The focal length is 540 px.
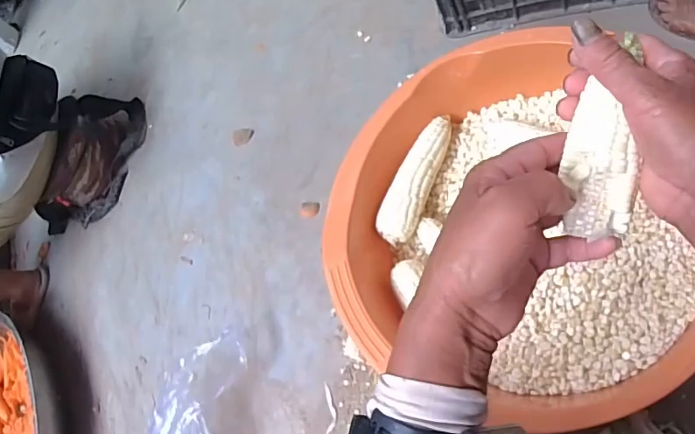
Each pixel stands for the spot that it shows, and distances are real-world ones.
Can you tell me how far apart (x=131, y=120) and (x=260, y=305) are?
2.038 feet

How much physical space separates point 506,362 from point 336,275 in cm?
22.7

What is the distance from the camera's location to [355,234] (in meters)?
0.657

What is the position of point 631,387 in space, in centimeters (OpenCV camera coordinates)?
(31.1, 18.9, 51.5)

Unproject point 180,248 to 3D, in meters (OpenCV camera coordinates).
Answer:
(-0.339, 0.051, 1.042)

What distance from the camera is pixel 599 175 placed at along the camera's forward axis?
0.902 ft

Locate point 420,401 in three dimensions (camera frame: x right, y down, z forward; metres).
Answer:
(0.034, 0.090, 0.253)

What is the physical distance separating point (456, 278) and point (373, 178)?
17.72 inches

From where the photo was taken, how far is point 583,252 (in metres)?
0.301

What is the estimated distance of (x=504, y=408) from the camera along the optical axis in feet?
1.934

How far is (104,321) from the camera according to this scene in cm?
109.7

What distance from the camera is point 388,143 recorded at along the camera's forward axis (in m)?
0.703

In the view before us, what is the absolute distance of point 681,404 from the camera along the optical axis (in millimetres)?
574

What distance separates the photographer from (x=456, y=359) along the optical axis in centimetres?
25.6

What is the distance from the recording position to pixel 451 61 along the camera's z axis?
2.257 ft
